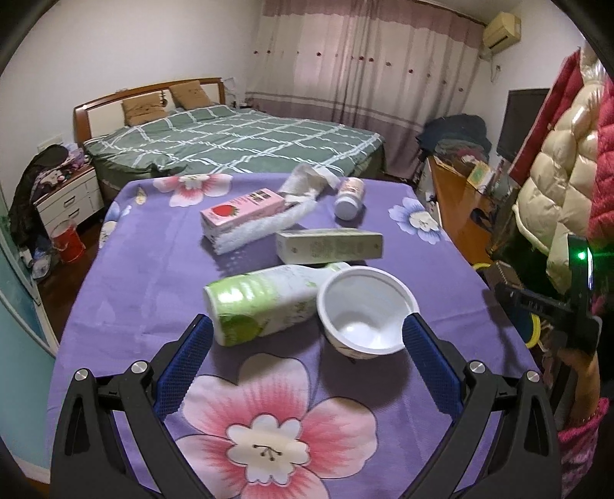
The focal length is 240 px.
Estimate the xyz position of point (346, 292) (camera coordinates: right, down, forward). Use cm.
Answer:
(4.3, 4.1, 24.1)

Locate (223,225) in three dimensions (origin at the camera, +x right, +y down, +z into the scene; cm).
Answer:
(-10.5, -3.6, 29.2)

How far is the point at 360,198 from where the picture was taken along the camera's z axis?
15.53 inches

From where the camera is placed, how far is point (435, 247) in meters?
0.376

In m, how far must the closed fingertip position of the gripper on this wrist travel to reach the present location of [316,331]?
0.113

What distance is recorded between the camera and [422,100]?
2.146 m

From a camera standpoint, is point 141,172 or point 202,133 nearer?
point 141,172

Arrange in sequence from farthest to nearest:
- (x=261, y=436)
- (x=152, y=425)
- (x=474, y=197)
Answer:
(x=474, y=197) > (x=261, y=436) > (x=152, y=425)

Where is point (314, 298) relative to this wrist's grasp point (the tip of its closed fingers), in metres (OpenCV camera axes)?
(0.009, 0.006, 0.082)

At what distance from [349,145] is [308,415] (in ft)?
5.204

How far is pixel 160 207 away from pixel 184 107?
232.5 centimetres

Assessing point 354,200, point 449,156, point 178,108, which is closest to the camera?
point 354,200

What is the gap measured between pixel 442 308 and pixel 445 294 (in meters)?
0.028

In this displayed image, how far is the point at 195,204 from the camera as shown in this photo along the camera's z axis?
391 mm

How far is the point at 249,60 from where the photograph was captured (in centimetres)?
255.2

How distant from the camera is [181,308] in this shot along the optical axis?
0.753 feet

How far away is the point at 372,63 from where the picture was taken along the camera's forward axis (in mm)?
2123

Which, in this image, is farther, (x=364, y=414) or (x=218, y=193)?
(x=218, y=193)

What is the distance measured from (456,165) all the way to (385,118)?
132.6 cm

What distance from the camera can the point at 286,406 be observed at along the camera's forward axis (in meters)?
0.170

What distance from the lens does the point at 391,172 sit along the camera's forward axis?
9.110 ft

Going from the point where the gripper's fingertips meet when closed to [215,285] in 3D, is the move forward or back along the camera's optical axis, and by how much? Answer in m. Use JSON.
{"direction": "forward", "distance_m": 0.060}

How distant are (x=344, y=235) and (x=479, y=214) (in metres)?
1.046

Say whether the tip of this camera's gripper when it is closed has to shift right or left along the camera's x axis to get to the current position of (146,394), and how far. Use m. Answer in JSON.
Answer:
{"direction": "left", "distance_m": 0.050}

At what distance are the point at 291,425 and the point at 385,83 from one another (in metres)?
3.193

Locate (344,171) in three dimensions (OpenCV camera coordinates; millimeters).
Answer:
(189, -393, 1080)

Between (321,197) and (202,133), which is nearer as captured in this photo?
(321,197)
